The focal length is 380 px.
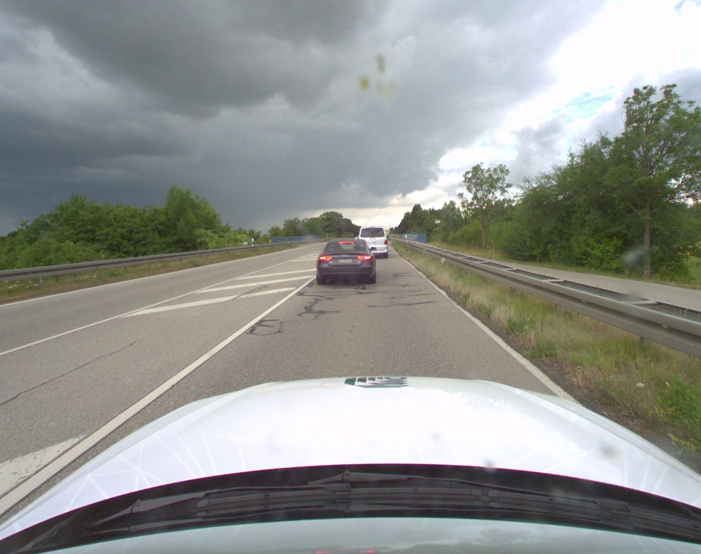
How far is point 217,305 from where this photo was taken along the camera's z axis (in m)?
8.66

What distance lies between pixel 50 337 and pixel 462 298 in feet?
24.2

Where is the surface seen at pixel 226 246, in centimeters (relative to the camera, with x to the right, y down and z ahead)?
(-960, -245, 3034)

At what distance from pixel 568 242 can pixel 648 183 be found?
5039mm

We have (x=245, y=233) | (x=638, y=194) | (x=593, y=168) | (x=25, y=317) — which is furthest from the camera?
(x=245, y=233)

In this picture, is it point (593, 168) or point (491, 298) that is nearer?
point (491, 298)

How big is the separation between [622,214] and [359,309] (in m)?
11.3

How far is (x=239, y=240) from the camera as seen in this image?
34739 millimetres

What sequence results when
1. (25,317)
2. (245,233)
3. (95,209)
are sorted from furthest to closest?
(245,233)
(95,209)
(25,317)

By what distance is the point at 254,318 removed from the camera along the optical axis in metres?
7.21

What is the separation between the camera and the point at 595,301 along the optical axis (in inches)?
171

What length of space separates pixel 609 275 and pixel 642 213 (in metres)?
2.24

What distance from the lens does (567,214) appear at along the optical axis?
15.6 meters

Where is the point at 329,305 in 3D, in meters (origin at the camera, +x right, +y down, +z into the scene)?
(-0.44, 0.58, 8.40)

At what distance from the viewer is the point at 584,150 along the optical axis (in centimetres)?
1334

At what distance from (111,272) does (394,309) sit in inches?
464

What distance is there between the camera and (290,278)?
1367 centimetres

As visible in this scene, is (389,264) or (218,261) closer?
(389,264)

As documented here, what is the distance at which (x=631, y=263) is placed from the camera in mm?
13012

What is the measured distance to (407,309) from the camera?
7.62m

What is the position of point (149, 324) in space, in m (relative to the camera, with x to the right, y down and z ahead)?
(-3.47, 0.78, 6.99)

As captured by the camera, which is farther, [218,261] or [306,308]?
[218,261]

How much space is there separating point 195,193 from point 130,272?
12856mm
